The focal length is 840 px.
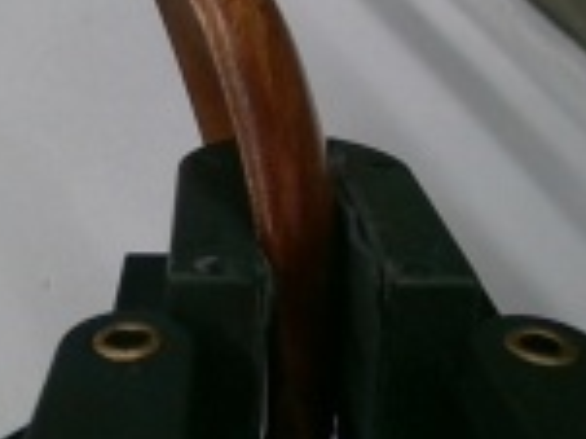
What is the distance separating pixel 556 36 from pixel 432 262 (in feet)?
0.465

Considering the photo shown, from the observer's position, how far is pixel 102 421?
0.198 ft

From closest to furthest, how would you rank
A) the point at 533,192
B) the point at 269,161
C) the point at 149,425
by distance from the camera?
the point at 149,425
the point at 269,161
the point at 533,192

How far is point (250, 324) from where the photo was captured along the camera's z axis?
0.075 m

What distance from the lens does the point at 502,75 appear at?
0.198 metres

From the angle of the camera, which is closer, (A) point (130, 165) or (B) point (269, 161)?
(B) point (269, 161)

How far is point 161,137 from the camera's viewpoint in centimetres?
19.7

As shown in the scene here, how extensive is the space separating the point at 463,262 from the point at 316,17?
0.469 ft

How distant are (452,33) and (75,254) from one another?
103mm

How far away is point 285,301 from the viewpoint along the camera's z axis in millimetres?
85

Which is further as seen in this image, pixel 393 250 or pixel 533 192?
pixel 533 192

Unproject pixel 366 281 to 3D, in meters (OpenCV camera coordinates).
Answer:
(0.006, 0.005, 0.079)

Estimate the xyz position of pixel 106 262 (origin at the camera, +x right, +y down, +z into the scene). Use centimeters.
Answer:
(-4.1, 0.9, 18.4)

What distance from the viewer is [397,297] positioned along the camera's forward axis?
0.074m

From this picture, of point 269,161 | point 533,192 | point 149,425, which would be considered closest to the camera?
point 149,425

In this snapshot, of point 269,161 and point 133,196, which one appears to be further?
point 133,196

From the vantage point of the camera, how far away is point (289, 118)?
0.289ft

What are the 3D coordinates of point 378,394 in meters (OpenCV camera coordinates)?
(0.007, 0.015, 0.077)

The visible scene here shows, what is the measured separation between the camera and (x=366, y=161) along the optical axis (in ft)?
0.321

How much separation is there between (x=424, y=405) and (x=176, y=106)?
0.137 metres

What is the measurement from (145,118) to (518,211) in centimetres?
8.7

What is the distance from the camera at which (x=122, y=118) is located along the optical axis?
7.87 inches
